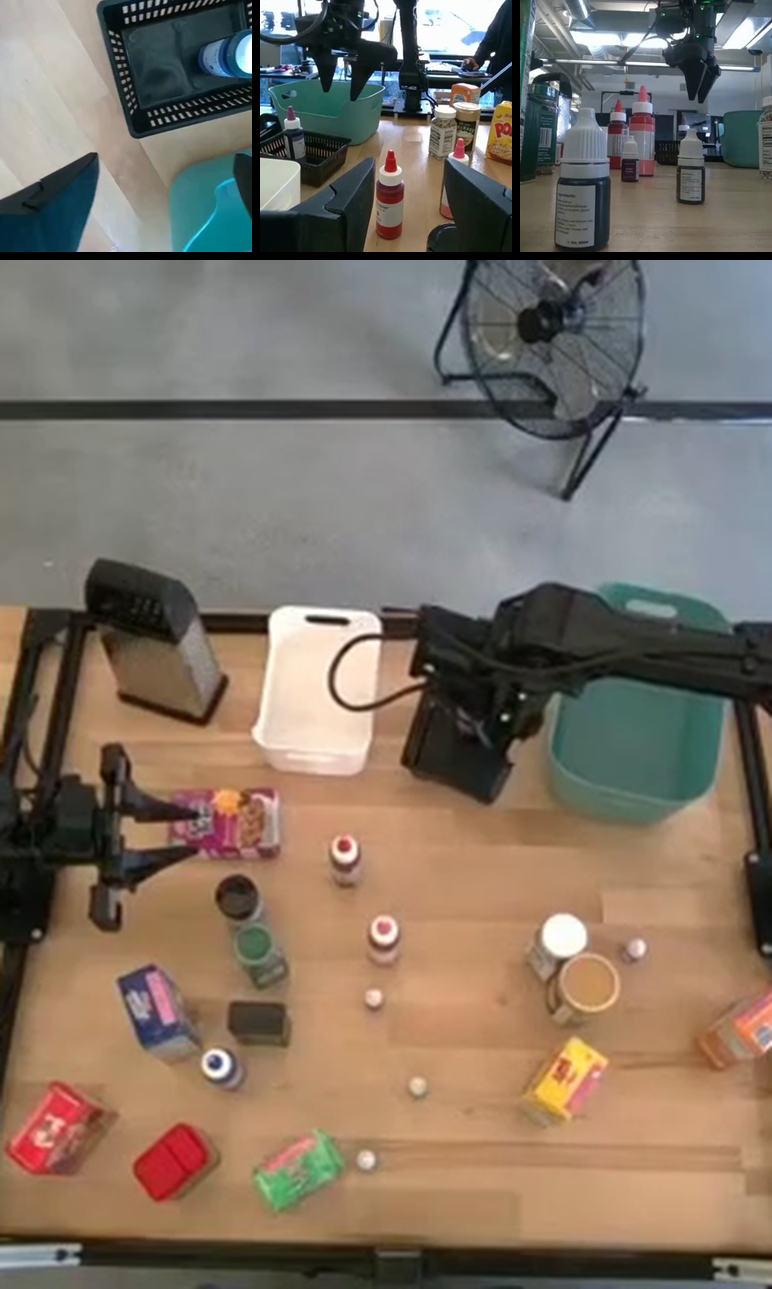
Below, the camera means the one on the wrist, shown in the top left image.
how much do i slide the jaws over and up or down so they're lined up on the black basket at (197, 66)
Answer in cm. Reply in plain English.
4.2 cm to the right and 2.8 cm up in the tool frame.
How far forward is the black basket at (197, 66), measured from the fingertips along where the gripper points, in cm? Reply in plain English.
I'd say 15.1 cm.
